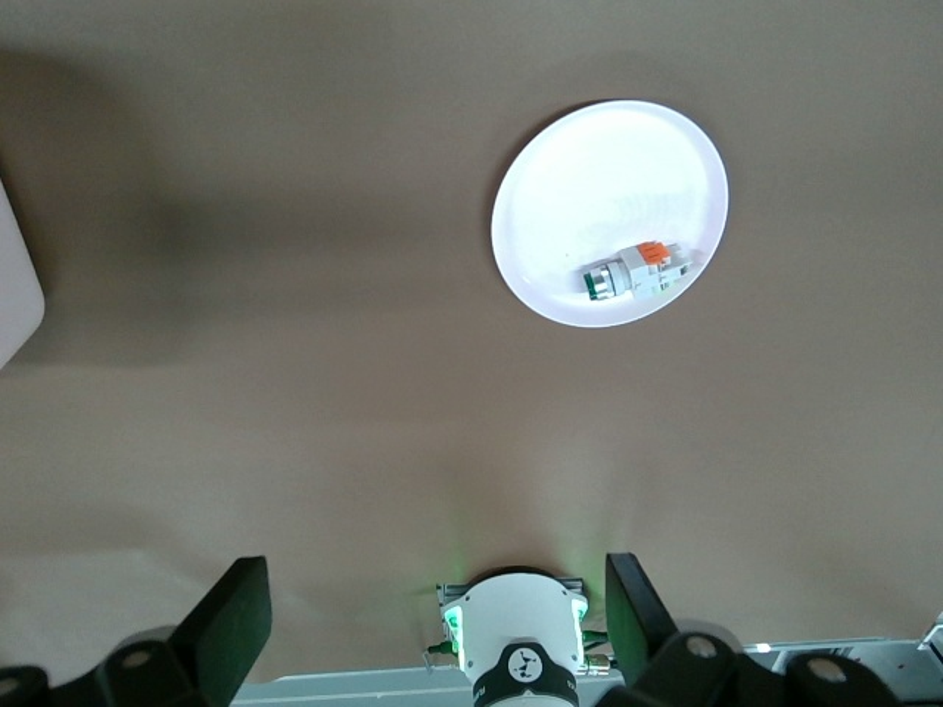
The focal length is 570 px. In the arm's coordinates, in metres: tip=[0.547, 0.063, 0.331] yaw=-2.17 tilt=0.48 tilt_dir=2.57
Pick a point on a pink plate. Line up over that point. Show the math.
Pink plate: at (590, 177)
Where the gripper would land: (449, 190)
Offset right in the picture ≈ 0.108 m
Offset up in the picture ≈ 0.010 m
Picture right, in the arm's axes = (cos(yaw), sin(yaw)) = (cos(-2.17), sin(-2.17)) = (-0.564, -0.826)
Picture up, in the arm's axes = (-sin(yaw), cos(yaw)) = (0.826, -0.564)
Move = offset right × picture right + offset up × picture up = 0.108 × (-0.564, -0.826) + 0.010 × (0.826, -0.564) = (-0.053, -0.095) m
Goal = tip + move = (0.547, 0.063) + (-0.053, -0.095) = (0.494, -0.032) m
Distance to move = √((-0.053)² + (-0.095)²) = 0.109 m
Lined up before the move (within 0.02 m)? 0.109 ≥ 0.02, so no
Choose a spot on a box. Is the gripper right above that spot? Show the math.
Box: at (16, 280)
Where the gripper would land: (449, 190)
Offset right in the picture ≈ -0.325 m
Offset up in the picture ≈ -0.047 m
Picture right, in the arm's axes = (cos(yaw), sin(yaw)) = (cos(-2.17), sin(-2.17)) = (-0.564, -0.826)
Picture up, in the arm's axes = (-sin(yaw), cos(yaw)) = (0.826, -0.564)
Move = offset right × picture right + offset up × picture up = -0.325 × (-0.564, -0.826) + (-0.047) × (0.826, -0.564) = (0.144, 0.295) m
Goal = tip + move = (0.547, 0.063) + (0.144, 0.295) = (0.691, 0.358) m
Distance to move = √(0.144² + 0.295²) = 0.328 m
Lined up (within 0.02 m)? 0.328 ≥ 0.02, so no
